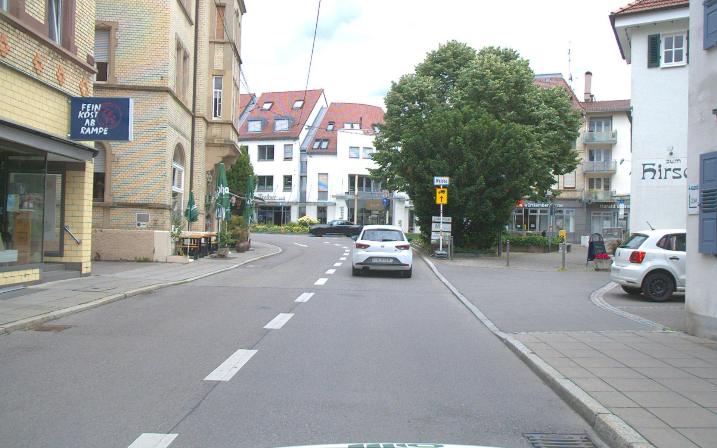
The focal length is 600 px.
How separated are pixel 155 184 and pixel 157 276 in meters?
5.44

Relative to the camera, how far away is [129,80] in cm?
2032

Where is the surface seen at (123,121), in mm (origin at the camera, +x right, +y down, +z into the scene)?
(-5264, -2058, 13158)

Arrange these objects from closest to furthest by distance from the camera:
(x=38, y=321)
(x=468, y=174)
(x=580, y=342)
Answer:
1. (x=580, y=342)
2. (x=38, y=321)
3. (x=468, y=174)

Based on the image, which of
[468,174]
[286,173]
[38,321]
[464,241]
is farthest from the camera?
[286,173]

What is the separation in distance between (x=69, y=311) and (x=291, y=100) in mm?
64204

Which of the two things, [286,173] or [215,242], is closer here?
[215,242]

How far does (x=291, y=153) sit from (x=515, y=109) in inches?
1231

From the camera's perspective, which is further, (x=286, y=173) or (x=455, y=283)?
(x=286, y=173)

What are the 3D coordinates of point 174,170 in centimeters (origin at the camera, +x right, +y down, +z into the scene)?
(-679, -171, 2160)

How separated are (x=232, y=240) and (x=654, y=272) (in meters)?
20.0

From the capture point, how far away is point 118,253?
20.1m

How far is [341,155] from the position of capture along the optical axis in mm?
64325

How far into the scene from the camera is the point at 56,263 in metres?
14.0

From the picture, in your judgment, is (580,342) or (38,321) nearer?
(580,342)

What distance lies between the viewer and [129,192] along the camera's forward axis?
20259 millimetres

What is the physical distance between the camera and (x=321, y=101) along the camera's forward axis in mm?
70942

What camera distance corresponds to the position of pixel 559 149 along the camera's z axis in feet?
138

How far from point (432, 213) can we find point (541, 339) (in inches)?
718

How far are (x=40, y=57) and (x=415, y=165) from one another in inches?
646

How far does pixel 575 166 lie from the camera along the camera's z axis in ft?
150

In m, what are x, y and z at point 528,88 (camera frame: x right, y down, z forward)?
(10.32, -7.91, 37.99)

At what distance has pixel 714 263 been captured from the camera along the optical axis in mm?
8286
